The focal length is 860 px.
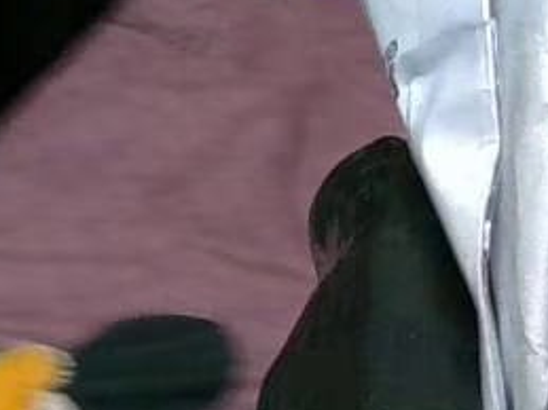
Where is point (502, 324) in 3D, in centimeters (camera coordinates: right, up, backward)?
(1.6, -0.8, -6.0)

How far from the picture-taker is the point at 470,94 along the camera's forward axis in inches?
2.62

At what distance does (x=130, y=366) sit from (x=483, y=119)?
465mm

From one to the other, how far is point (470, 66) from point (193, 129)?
62.1cm

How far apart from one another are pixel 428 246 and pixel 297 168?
1.899 feet

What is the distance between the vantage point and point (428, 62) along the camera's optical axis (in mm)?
73

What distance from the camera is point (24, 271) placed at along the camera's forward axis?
1.888 ft

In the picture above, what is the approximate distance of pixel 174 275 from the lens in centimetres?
56.7

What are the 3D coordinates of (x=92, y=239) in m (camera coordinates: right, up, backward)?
(-0.119, -0.023, -0.595)

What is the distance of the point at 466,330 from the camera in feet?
0.196

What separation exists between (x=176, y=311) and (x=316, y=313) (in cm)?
48.4

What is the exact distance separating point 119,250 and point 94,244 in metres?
0.019

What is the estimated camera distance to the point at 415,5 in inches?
3.04

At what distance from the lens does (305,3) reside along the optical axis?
827 mm

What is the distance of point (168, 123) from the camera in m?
0.692

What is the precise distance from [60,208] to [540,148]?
0.585 meters

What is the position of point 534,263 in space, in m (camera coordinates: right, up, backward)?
(0.018, -0.004, -0.059)

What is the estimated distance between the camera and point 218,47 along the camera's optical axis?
0.779 metres
